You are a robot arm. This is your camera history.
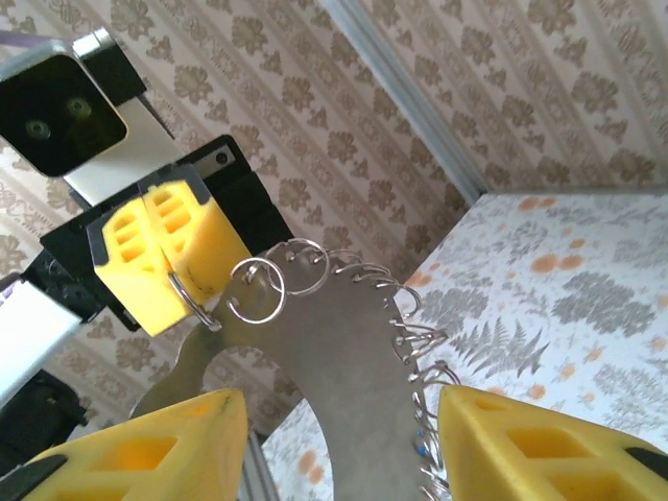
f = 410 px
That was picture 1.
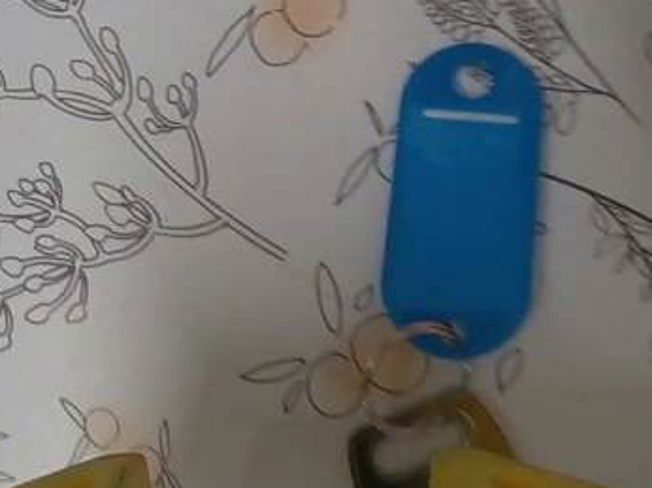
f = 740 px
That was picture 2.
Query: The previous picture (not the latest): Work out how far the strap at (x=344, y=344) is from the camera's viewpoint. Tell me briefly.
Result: About 159 mm from the camera.
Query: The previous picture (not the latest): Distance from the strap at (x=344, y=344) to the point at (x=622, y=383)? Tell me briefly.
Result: Roughly 416 mm in a straight line.
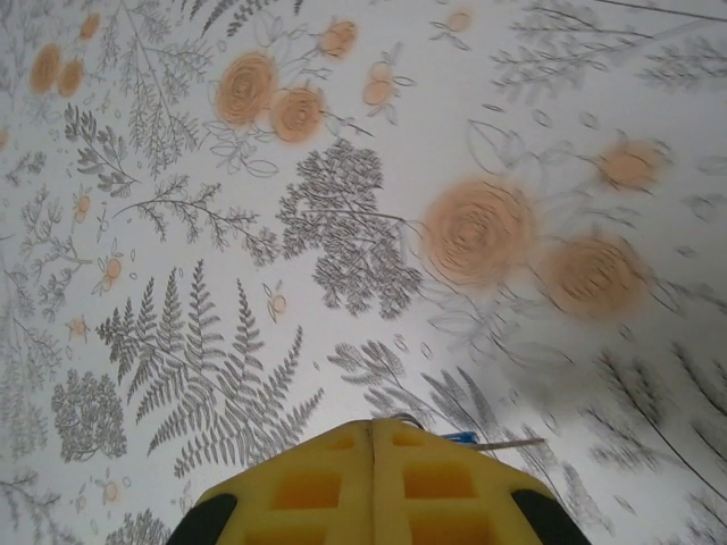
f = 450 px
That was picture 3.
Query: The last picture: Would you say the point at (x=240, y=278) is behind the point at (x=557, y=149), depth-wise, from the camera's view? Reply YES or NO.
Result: YES
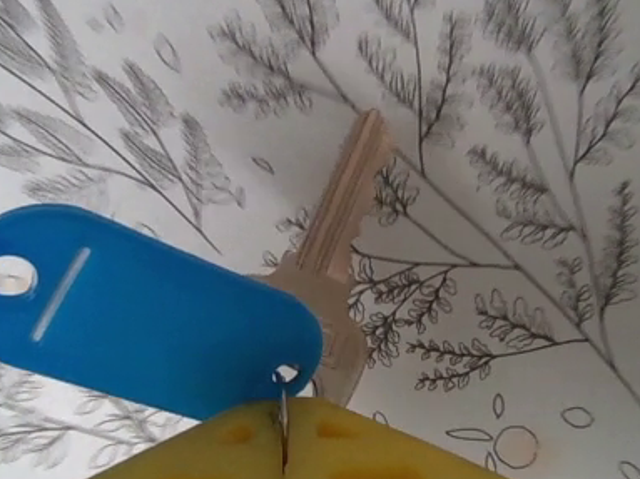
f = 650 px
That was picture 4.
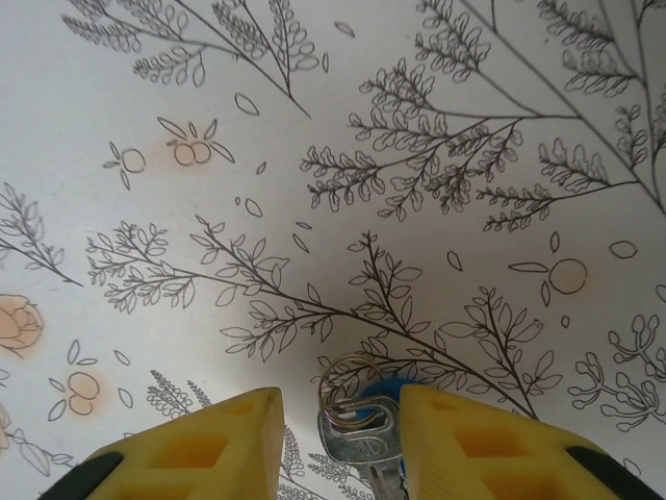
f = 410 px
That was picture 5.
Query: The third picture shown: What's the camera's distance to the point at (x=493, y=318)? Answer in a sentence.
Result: It's about 157 mm away.
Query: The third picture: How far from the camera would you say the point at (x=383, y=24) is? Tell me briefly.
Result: 197 mm.
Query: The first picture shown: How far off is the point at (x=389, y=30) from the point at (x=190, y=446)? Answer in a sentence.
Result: The distance is about 856 mm.
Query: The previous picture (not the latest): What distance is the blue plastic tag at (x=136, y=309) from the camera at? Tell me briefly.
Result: Maybe 87 mm.
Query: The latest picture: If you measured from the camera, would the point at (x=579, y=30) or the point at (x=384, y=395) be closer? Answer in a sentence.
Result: The closer one is the point at (x=579, y=30).
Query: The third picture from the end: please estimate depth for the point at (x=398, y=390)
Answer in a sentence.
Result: That's 169 mm.
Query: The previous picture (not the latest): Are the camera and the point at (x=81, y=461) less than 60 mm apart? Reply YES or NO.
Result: NO
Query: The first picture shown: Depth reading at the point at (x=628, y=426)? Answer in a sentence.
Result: The point at (x=628, y=426) sits about 396 mm away.
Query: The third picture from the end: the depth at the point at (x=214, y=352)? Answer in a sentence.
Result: It's roughly 214 mm from the lens.
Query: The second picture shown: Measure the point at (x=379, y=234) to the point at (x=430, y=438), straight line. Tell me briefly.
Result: roughly 32 mm
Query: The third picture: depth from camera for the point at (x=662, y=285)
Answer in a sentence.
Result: I'd estimate 135 mm.
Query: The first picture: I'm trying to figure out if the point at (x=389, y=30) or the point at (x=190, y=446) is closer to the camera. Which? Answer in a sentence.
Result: The point at (x=190, y=446) is in front.
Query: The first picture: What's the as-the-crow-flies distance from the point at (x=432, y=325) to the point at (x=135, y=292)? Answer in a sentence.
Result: It's about 623 mm.
